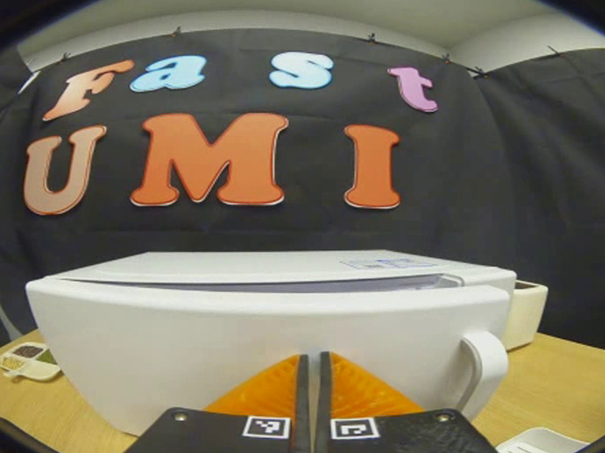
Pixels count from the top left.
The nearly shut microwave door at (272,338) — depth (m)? About 0.133 meters.
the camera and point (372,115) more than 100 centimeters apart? no
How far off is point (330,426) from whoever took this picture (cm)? Roughly 6.8 centimeters from the viewpoint.
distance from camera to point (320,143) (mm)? Looks like 722 millimeters.
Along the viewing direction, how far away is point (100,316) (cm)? 12.6 centimeters, roughly.
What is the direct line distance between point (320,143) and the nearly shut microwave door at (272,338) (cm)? Roughly 67.2 centimeters in a straight line.
